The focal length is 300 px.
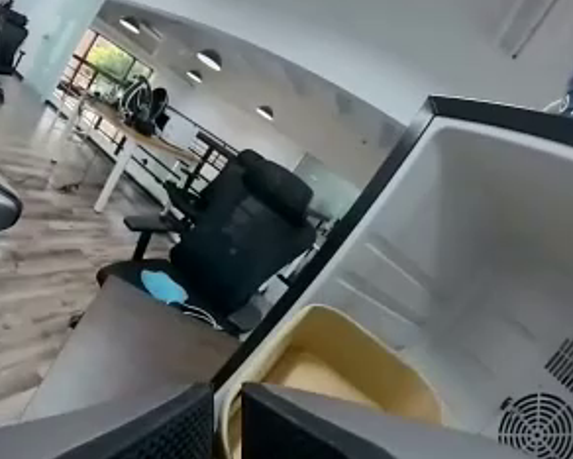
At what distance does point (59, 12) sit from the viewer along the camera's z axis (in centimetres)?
325.6

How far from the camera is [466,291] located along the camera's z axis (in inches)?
13.52

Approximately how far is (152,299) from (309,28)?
3118 millimetres

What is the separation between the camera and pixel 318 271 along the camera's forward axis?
27.1 cm

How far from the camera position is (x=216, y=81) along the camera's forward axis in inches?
158.95

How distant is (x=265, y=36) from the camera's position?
280.6cm

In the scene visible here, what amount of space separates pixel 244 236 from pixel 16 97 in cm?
482.0

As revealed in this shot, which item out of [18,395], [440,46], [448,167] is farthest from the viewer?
[440,46]

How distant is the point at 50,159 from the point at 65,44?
2689 mm

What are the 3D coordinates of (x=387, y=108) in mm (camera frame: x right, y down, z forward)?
(963, -1111, 2664)

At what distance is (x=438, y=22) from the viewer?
2455 mm

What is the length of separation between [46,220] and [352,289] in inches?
85.05

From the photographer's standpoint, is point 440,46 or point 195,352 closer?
point 195,352

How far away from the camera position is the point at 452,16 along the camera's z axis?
7.899ft

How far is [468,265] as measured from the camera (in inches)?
12.81

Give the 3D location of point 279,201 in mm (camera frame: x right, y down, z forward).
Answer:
(-28, -124, 1293)

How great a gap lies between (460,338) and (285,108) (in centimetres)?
405.3

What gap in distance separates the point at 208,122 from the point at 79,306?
3.505m

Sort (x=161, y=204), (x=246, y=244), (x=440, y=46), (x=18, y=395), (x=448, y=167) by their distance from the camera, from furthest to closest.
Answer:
(x=161, y=204) > (x=440, y=46) > (x=246, y=244) > (x=18, y=395) > (x=448, y=167)

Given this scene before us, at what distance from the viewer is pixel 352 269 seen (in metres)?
0.265

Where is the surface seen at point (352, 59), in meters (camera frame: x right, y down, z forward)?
(0.678, -1.628, 2.678)

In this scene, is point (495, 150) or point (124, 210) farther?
point (124, 210)

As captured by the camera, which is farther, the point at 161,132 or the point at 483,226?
the point at 161,132
